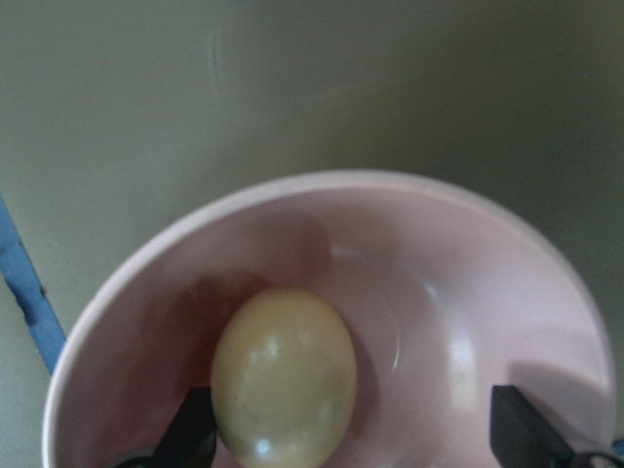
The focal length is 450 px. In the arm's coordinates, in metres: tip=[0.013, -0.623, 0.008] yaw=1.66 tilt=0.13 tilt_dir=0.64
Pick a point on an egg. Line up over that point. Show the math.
Egg: pixel (283, 377)
Spot straight below the gripper: (349, 397)
Error right in the image ~ -0.024 m
Error up in the image ~ 0.028 m
Image right, in the arm's axes = (cos(yaw), sin(yaw)) = (cos(1.66), sin(1.66)) = (-0.089, 0.996)
Image up, in the arm's axes = (-sin(yaw), cos(yaw)) = (-0.996, -0.089)
Move = error right * image right + error up * image up = -0.024 * (-0.089, 0.996) + 0.028 * (-0.996, -0.089) = (-0.026, -0.026) m
Target = tip + move = (0.013, -0.623) + (-0.026, -0.026) = (-0.013, -0.649) m
Distance to move = sqrt((-0.026)**2 + (-0.026)**2) = 0.037 m
Lined up before moving (within 0.02 m)? 0.037 >= 0.02, so no
